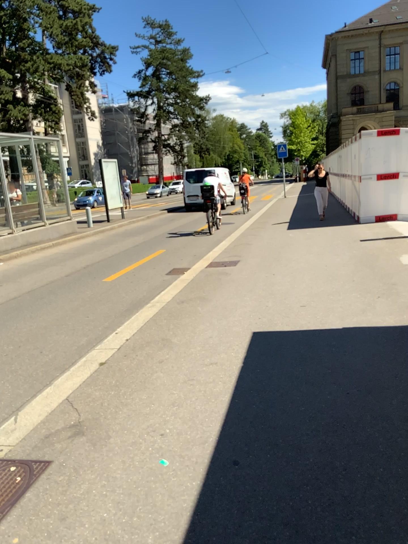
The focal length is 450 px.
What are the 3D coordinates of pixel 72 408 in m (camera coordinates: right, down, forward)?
(-0.89, 0.92, 3.00)

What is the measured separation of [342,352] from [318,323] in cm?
76

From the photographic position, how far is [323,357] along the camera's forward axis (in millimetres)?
3410

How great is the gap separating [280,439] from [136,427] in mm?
860

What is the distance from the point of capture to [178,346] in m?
3.91

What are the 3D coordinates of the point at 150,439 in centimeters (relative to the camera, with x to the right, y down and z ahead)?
(-30, 96, 254)

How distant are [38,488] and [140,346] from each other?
185cm

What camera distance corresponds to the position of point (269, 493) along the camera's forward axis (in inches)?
79.7

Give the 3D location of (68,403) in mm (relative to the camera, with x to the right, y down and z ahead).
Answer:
(-935, 911, 3068)

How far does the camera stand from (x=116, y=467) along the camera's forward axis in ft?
7.59

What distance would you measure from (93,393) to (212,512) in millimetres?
1495

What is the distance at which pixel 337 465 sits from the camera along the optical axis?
7.13 ft

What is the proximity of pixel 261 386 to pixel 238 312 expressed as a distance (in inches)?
68.5

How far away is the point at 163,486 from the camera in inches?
84.1

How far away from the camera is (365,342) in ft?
12.0

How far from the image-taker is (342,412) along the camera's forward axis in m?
2.63

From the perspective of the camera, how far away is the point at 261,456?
7.51 ft
